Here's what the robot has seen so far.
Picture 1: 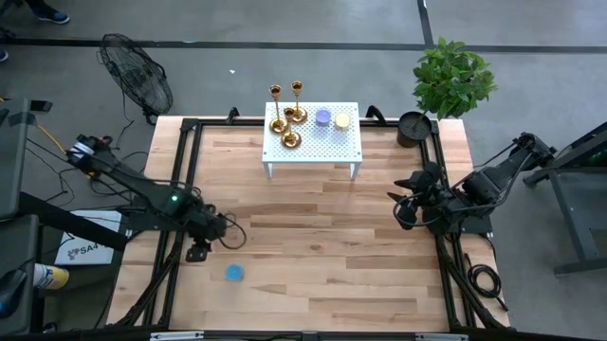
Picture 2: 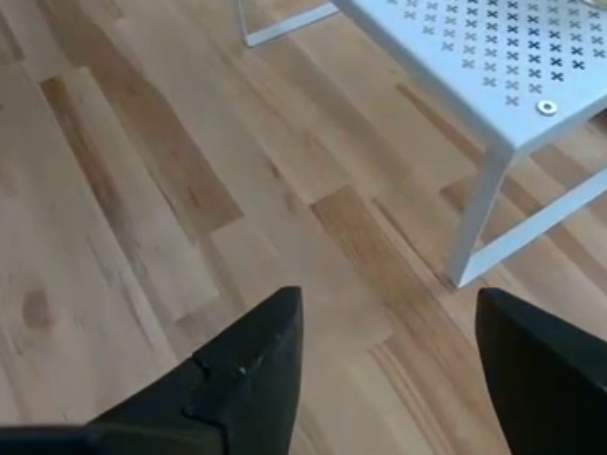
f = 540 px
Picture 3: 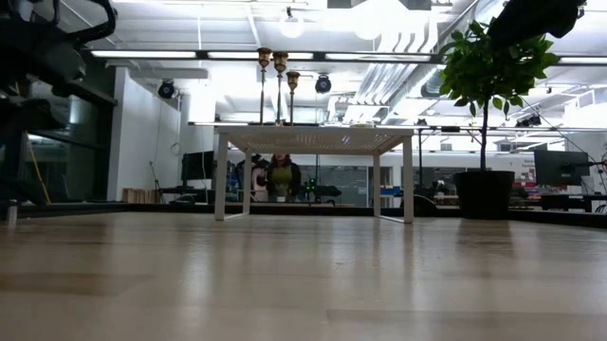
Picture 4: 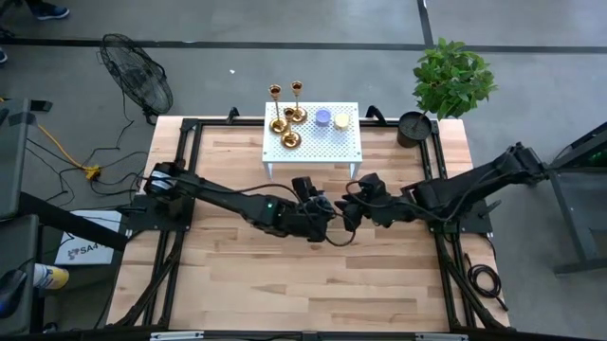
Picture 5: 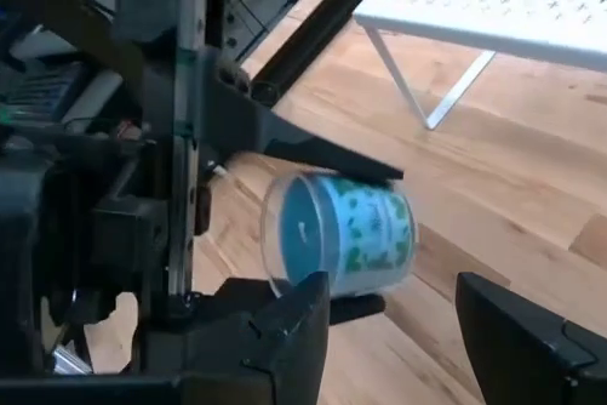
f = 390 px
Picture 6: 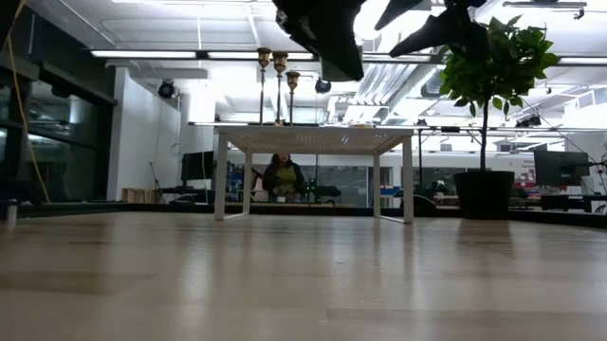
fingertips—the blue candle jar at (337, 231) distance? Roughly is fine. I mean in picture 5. Roughly 3 cm
